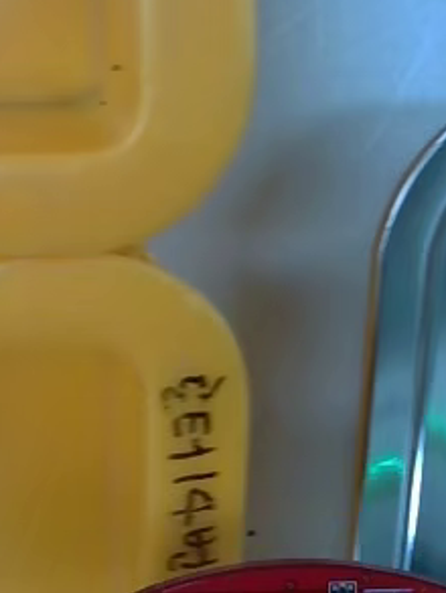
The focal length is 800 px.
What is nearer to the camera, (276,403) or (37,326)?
(37,326)

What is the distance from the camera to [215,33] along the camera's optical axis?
0.371 feet

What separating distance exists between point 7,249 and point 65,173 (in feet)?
0.048

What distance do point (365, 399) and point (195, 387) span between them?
0.197 ft

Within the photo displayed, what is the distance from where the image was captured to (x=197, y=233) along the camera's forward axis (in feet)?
0.629

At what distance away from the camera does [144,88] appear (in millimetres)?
113

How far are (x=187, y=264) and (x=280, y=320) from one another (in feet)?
0.092

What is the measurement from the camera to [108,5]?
0.169m

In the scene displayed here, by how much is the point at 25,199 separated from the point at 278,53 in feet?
0.295

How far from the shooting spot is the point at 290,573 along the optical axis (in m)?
0.120

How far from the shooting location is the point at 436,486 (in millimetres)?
220

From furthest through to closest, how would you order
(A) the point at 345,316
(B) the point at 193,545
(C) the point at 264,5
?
(A) the point at 345,316
(C) the point at 264,5
(B) the point at 193,545

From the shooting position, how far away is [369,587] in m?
0.122

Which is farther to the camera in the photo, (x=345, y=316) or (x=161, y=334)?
(x=345, y=316)

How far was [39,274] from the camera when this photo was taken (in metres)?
0.118

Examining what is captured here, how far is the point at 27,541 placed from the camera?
0.203m

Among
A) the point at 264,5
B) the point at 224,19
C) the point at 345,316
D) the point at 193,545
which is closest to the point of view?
the point at 224,19

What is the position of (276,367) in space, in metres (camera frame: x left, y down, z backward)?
(-0.013, 0.018, -0.205)

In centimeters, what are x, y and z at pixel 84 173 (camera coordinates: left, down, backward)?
(2.0, -1.8, -11.5)

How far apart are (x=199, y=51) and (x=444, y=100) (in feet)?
0.320

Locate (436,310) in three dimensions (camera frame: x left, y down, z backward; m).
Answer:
(-0.053, 0.004, -0.205)
